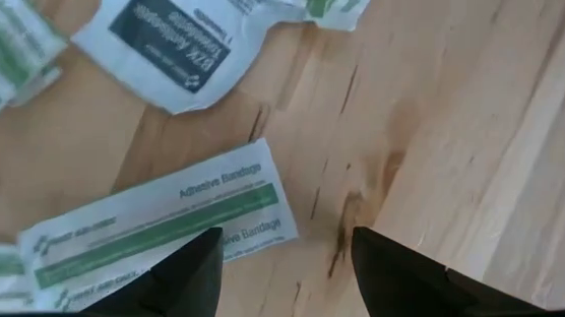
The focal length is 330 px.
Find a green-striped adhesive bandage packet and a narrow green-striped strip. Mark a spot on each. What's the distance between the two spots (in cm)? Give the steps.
Green-striped adhesive bandage packet: pixel (88, 250), depth ≈ 10.7 cm
Narrow green-striped strip: pixel (258, 198), depth ≈ 11.2 cm
Gap in the image plane ≈ 5.8 cm
Depth gap = 11.2 − 10.7 = 0.5 cm
Distance = √(gap in the image plane² + depth gap²) = √(5.8² + 0.5²) = 5.8 cm
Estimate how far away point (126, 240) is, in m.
0.107
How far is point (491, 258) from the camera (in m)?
0.117
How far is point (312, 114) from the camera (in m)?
0.112
